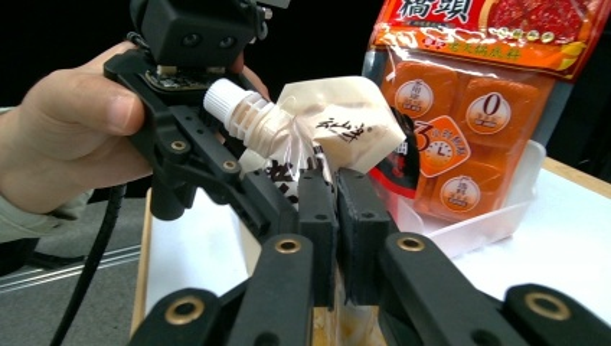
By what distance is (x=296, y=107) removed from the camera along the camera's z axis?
5.04 inches

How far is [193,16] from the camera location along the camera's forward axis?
0.131 m

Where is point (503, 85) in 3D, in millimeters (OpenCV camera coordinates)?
(176, -77, 276)

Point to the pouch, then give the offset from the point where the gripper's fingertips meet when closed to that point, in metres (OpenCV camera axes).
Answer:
(339, 130), offset (0.003, -0.021, -0.003)

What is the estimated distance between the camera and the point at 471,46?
283mm

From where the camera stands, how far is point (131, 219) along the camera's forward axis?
56.44 inches

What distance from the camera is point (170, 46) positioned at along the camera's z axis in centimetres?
13.9

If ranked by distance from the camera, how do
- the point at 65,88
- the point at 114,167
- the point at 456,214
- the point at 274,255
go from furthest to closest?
the point at 456,214
the point at 114,167
the point at 65,88
the point at 274,255

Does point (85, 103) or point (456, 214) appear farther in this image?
point (456, 214)

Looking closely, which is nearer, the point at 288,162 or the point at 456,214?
the point at 288,162

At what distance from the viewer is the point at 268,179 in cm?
12.1

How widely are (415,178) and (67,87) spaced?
217mm

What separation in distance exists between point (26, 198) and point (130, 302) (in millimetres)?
1063

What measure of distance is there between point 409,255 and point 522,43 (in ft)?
0.974

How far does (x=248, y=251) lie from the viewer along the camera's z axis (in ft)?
1.017

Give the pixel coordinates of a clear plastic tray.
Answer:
(492, 216)

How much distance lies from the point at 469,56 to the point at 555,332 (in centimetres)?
29.2

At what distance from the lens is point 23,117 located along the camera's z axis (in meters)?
0.167

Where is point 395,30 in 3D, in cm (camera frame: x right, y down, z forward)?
(8.9, -14.0, 30.8)
